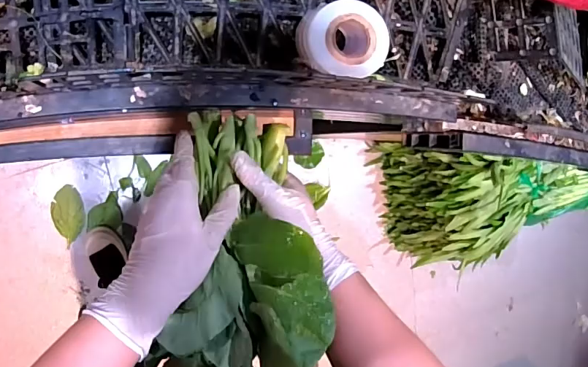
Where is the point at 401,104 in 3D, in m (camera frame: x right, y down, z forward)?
(0.100, -0.076, 0.410)

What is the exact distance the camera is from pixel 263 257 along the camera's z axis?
35.6 cm

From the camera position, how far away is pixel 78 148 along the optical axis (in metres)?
0.52

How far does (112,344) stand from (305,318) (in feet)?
0.48

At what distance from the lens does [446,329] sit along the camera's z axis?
1417mm

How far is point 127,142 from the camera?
0.54 meters

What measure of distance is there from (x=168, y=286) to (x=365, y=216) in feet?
3.25

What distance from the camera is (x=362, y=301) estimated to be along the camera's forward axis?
1.175 ft

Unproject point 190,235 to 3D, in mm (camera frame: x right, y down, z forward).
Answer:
(-77, 38, 327)

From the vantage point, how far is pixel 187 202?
0.34 m

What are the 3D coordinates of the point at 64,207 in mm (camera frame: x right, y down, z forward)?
(-567, 41, 1018)

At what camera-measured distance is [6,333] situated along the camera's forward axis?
97.4cm

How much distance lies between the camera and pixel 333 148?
121.6cm

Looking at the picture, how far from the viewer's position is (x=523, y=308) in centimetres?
149.7
